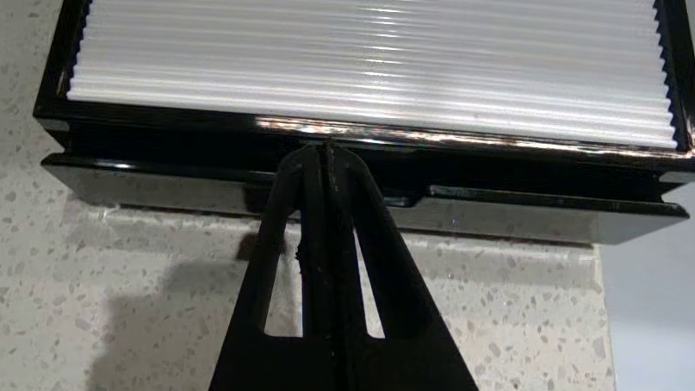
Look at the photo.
Distance of the spot at (x=431, y=29) from the lens? approx. 19.2 centimeters
Distance of the spot at (x=658, y=168) from the lens? approx. 18.6 centimeters
Distance of the spot at (x=485, y=369) from the lens? approx. 22.4 centimeters
Distance of the spot at (x=338, y=20) from the lens? approx. 19.0 centimeters
Distance of the spot at (x=167, y=253) from the lens? approx. 22.4 centimeters
Distance of the spot at (x=98, y=326) from the lens? approx. 21.2 centimeters
Please tell me the depth of the spot at (x=580, y=319) as seen from the camera. approx. 23.4 centimeters
What is the Euclidean distance between the spot at (x=338, y=20) and the spot at (x=580, y=319)? approx. 15.1 centimeters
